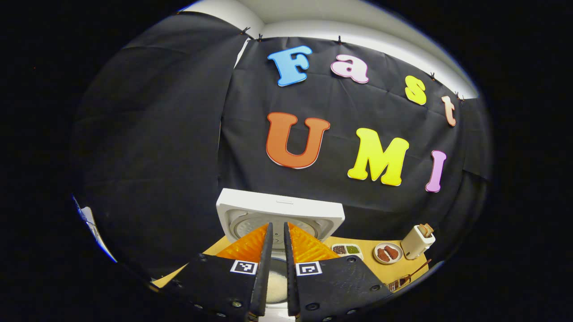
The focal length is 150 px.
Point (378, 98): less than 30 centimetres from camera? (Y/N) N
Point (361, 107): less than 100 centimetres from camera? (Y/N) Y
Point (194, 95): less than 100 centimetres from camera? (Y/N) Y
Point (302, 123): less than 30 centimetres from camera? (Y/N) N
Point (180, 237): less than 110 centimetres from camera? (Y/N) Y
Point (281, 59): less than 27 centimetres from camera? (Y/N) N
How far from point (361, 107) is point (378, 98)? 12.7 centimetres
From the camera, how far is point (354, 160)? 64.1 centimetres
